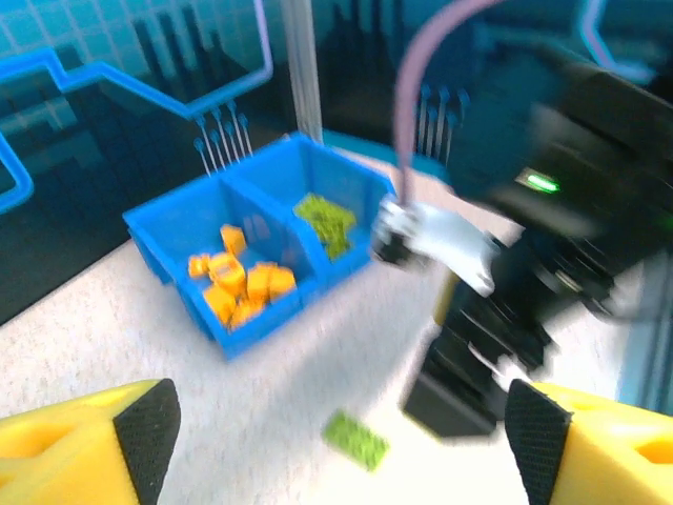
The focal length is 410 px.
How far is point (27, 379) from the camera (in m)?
0.50
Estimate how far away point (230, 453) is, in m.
0.42
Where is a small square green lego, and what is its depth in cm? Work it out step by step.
Position in the image: (344, 433)
Edges: (329, 423), (382, 459)
Span in pixels = sqrt((382 - 329)^2 + (459 - 423)^2) = 64 px
Physical span: about 6.4 cm
Depth = focal length * physical span / span in pixels = 410 * 6.4 / 64 = 41.0 cm
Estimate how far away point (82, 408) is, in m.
0.07
